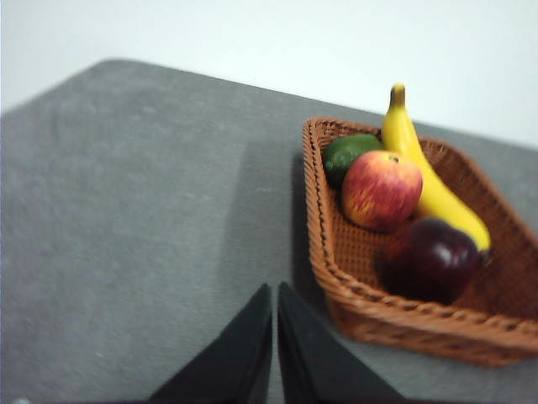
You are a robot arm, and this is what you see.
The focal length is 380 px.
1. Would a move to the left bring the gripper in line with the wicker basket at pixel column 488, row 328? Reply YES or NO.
NO
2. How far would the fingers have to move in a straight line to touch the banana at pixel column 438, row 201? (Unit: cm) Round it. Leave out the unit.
29
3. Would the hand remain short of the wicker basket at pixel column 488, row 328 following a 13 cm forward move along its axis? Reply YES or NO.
NO
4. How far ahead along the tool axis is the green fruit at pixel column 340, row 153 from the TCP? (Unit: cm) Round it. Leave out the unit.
28
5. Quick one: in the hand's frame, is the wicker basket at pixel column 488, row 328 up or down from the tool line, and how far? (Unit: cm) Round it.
7 down
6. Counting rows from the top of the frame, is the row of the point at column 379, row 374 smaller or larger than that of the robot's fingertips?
larger
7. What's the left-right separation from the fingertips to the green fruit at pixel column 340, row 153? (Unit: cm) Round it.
7 right
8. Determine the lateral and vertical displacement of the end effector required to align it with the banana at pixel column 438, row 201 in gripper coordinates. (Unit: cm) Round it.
15 right, 6 down
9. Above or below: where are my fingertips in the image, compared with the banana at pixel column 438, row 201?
below
